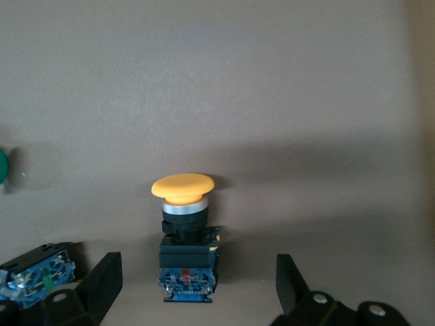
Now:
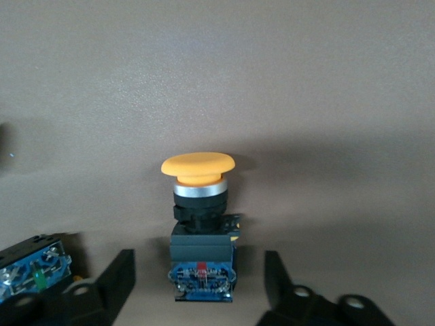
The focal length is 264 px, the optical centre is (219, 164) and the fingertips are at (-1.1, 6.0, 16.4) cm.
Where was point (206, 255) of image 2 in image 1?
[189, 262]
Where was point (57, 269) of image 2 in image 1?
[63, 274]
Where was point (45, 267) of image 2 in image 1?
[53, 272]
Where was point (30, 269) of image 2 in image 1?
[41, 274]
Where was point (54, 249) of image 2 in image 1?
[60, 257]
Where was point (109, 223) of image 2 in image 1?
[108, 234]
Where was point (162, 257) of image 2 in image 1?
[155, 263]
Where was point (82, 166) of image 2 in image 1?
[84, 183]
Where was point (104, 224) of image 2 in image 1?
[103, 234]
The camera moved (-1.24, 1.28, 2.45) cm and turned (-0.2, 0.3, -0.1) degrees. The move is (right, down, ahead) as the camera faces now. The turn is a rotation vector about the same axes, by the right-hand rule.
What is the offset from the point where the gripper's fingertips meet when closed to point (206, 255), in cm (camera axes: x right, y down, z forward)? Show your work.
In image 1: (189, 262)
Lens distortion: small
Corrected for the turn = (189, 262) rotated by (0.2, -0.3, 0.1) degrees = (187, 261)
Disparity in x = 187 - 206 = -19 px
Pixels from centre = 187 - 219 = -32 px
Depth = (focal length * move right - pixels from centre * move ahead) / disparity = (264 * (-1.24) - (-32) * 2.45) / (-19) = (-327.36 - (-78.4)) / (-19) = -248.96 / (-19) = 13.1 cm
Right of the camera = (x - centre x) * depth / focal length = (206 - 219) * 13.1 / 264 = -0.6 cm
Down from the camera = (y - centre y) * depth / focal length = (255 - 164) * 13.1 / 264 = 4.5 cm
From the fingertips = (right, down, depth) - fingertips = (-0.6, 4.5, 13.1) - (-1.1, 6.0, 16.4) = (0.5, -1.5, -3.3) cm
Between the fingers? maybe
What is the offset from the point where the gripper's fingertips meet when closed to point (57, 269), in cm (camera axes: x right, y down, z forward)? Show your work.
In image 1: (63, 274)
Lens distortion: small
Corrected for the turn = (63, 274) rotated by (0.2, -0.3, 0.1) degrees = (61, 273)
Disparity in x = 61 - 57 = 4 px, too small to triangulate
Depth by eye: about 15.9 cm
Right of the camera: about -9.9 cm
Down from the camera: about 6.4 cm
From the fingertips = (right, down, depth) - fingertips = (-9.9, 6.4, 15.9) - (-1.1, 6.0, 16.4) = (-8.8, 0.4, -0.5) cm
Between the fingers? no
